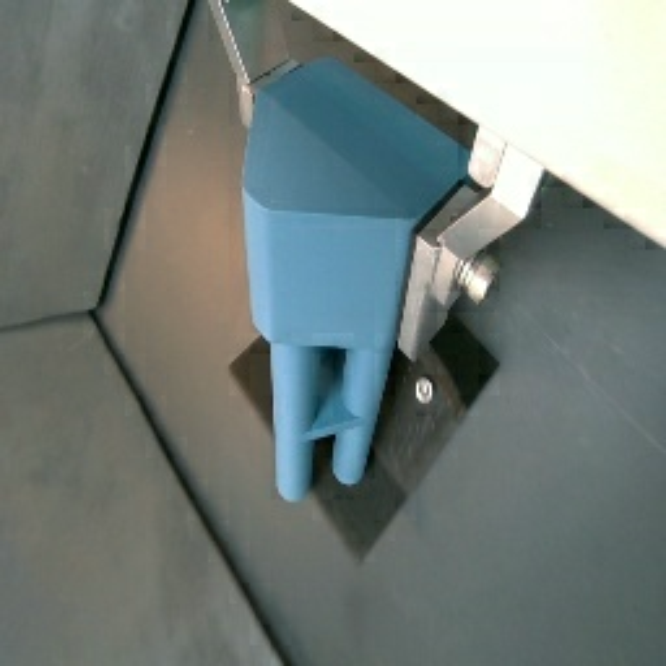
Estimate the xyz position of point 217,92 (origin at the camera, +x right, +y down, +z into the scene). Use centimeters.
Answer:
(-7.9, -13.2, 29.6)

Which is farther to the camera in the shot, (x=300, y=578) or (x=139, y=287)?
(x=139, y=287)

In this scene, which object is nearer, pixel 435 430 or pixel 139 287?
pixel 435 430

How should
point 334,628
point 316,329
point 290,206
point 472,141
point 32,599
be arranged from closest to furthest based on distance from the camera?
point 290,206, point 316,329, point 472,141, point 334,628, point 32,599

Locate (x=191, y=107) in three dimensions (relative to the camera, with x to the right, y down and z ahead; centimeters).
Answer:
(-10.4, -13.0, 31.1)

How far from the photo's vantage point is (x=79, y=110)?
0.317 m

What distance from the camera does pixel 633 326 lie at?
0.590 ft

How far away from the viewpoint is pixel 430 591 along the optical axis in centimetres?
24.1

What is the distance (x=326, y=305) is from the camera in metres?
0.132

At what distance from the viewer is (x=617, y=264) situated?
0.594 ft

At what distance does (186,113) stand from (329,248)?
0.818ft

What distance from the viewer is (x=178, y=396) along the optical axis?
1.138 feet

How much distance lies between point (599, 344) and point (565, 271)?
0.029 meters

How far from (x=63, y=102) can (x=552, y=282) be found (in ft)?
1.168

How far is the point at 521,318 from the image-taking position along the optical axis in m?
0.203

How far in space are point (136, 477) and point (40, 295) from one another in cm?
16.5

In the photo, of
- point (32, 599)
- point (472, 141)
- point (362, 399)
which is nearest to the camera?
point (362, 399)

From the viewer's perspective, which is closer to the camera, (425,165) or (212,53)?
(425,165)

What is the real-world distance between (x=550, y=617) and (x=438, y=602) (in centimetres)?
5.9

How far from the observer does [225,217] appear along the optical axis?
0.302 m

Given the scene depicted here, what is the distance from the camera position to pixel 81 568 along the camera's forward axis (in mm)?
317

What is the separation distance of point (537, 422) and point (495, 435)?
2.1 cm

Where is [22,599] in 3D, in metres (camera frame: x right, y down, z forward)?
(-0.234, 0.154, 0.310)
